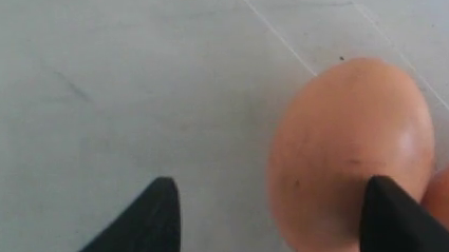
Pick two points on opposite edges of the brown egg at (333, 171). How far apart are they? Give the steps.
Real size ≈ 5.2 cm
Edge pixels: (278, 227), (417, 87)
Apparent size = √((417 − 278)² + (227 − 87)²) = 197 px
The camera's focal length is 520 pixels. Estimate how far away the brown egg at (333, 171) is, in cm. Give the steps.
Distance = focal length × real size ÷ apparent size = 520 × 5.2 ÷ 197 = 13.7 cm
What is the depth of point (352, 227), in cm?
12.7
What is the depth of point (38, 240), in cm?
16.7
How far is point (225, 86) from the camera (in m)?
0.165
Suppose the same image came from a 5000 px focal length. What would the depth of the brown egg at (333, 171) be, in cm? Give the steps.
Distance = focal length × real size ÷ apparent size = 5000 × 5.2 ÷ 197 = 132.0 cm
